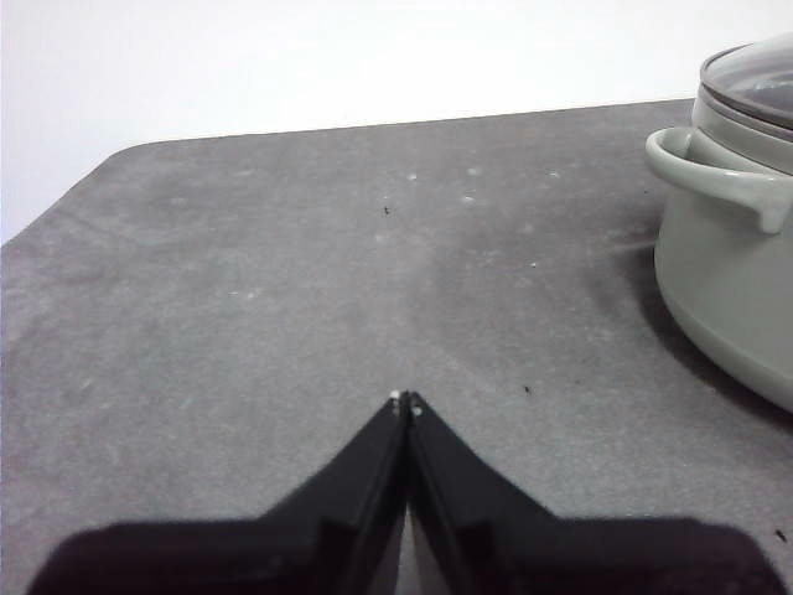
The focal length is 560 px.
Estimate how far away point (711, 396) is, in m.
0.29
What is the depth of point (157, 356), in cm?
35.1
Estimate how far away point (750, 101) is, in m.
0.24
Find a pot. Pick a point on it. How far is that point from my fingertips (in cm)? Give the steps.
Where the fingertips would meet: pixel (405, 411), depth: about 13.3 cm
Pot: pixel (730, 262), depth: about 25.8 cm
Forward = object depth - fingertip depth = 25.8 - 13.3 = 12.5 cm
Right of the fingertips: about 14.8 cm
Down from the fingertips: about -4.3 cm
Distance = sqrt(forward^2 + right^2 + down^2) = sqrt(12.5^2 + 14.8^2 + (-4.3)^2) = 19.8 cm
